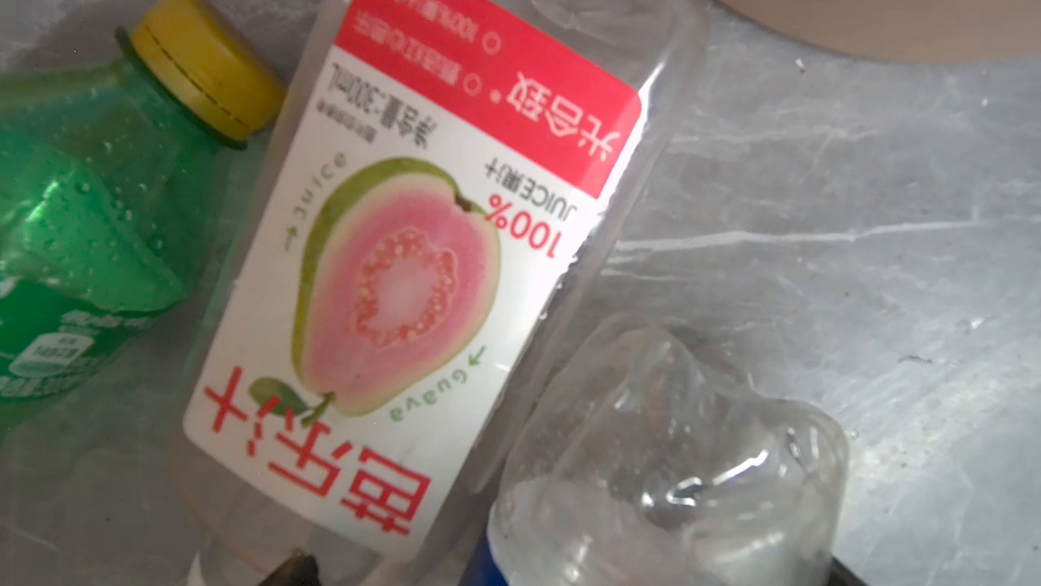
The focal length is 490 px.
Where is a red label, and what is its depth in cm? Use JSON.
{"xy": [425, 29], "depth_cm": 8.4}
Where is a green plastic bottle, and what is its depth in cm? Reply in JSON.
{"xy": [48, 179], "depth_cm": 10.3}
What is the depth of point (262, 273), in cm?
9.2
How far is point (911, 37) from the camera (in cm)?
11.2
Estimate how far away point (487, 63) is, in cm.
8.3
